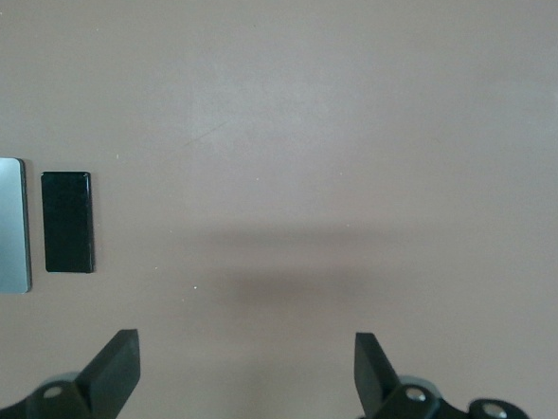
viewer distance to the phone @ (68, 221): 557 millimetres
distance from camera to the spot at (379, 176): 558 millimetres
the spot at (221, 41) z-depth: 531 millimetres
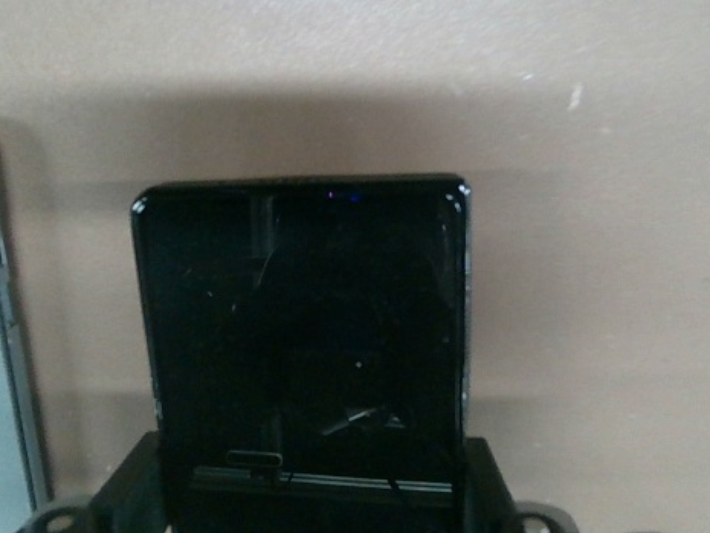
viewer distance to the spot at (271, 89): 139 millimetres
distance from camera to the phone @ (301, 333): 126 millimetres
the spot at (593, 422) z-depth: 167 millimetres
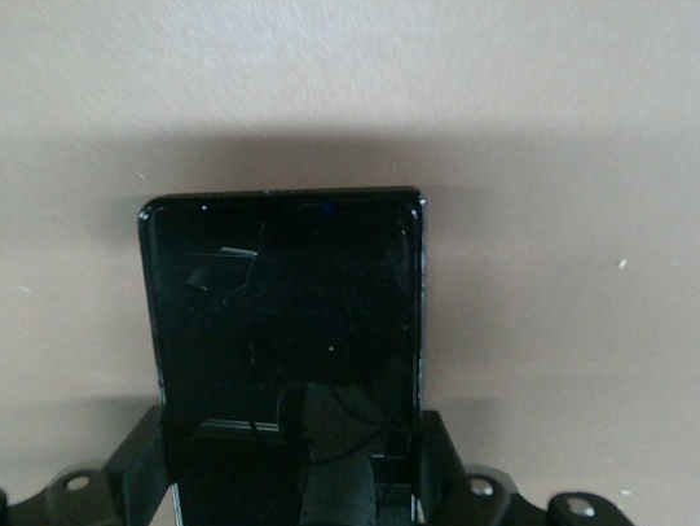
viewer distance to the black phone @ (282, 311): 126 millimetres
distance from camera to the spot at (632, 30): 128 millimetres
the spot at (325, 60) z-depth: 126 millimetres
